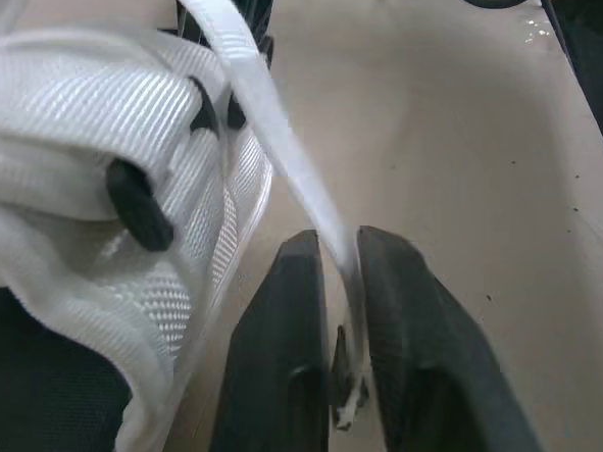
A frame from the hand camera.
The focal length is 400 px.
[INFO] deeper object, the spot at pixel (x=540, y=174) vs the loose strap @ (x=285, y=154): The spot at pixel (x=540, y=174).
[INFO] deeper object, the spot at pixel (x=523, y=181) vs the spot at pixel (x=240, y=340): The spot at pixel (x=523, y=181).
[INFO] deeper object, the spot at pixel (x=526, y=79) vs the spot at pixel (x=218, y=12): The spot at pixel (x=526, y=79).
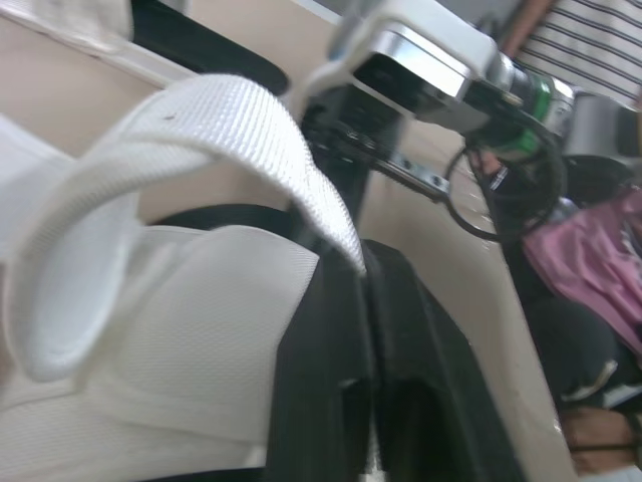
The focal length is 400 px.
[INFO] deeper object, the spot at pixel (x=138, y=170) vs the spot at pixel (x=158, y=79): The spot at pixel (x=158, y=79).
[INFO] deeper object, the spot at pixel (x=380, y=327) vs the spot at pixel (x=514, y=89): The spot at pixel (x=514, y=89).
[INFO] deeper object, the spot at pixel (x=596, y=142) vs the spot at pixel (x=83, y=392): The spot at pixel (x=596, y=142).
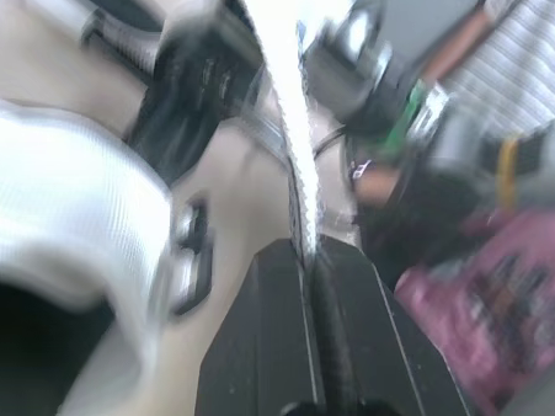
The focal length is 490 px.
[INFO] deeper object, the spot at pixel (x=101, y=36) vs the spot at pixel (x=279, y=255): The spot at pixel (x=101, y=36).
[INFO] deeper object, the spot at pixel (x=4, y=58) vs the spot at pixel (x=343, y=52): The spot at pixel (x=343, y=52).
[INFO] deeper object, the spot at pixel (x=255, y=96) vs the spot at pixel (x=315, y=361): The spot at pixel (x=255, y=96).
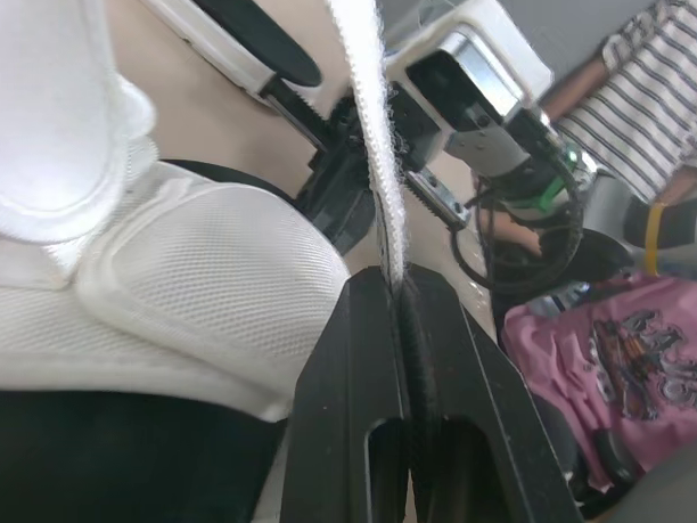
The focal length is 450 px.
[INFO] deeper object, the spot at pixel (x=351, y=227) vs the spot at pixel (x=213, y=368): The spot at pixel (x=351, y=227).
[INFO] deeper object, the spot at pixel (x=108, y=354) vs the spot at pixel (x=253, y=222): The spot at pixel (x=253, y=222).
